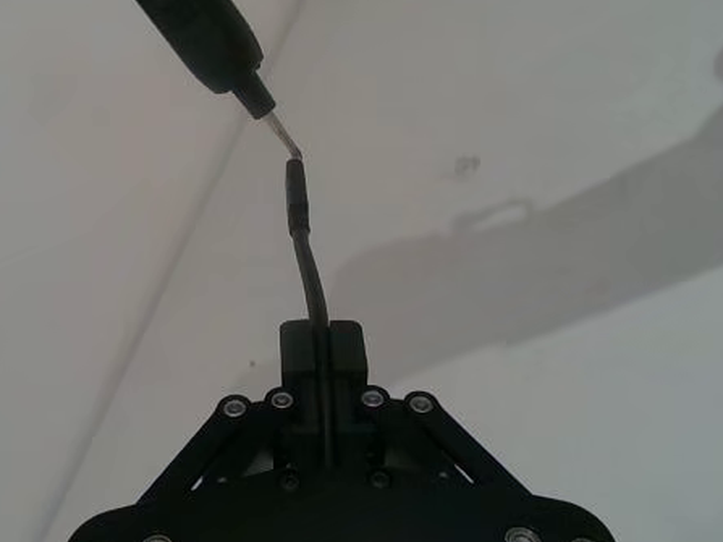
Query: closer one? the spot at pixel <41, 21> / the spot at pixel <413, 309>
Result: The spot at pixel <413, 309>.
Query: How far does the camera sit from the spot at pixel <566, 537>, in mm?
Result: 110 millimeters.
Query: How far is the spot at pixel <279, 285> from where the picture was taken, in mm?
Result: 492 millimeters.
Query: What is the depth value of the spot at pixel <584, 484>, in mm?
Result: 253 millimeters.
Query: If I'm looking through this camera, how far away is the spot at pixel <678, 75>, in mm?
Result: 334 millimeters.
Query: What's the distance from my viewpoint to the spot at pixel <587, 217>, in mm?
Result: 320 millimeters.
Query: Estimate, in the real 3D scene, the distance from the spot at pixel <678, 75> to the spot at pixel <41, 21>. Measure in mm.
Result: 530 millimeters.
